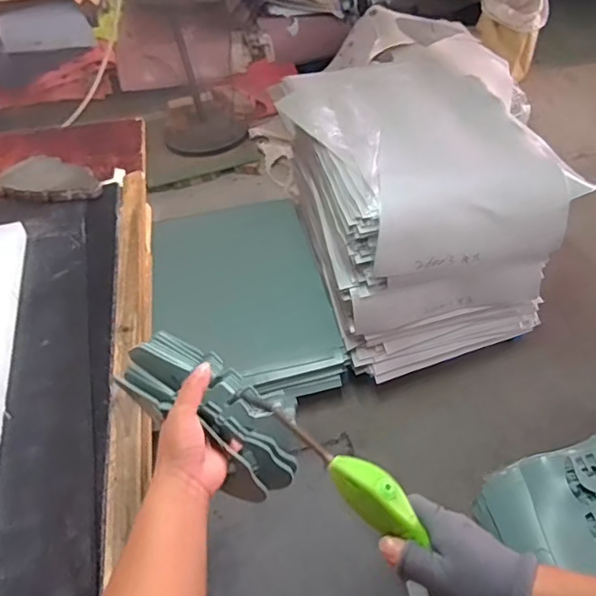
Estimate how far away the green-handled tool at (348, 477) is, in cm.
43.0
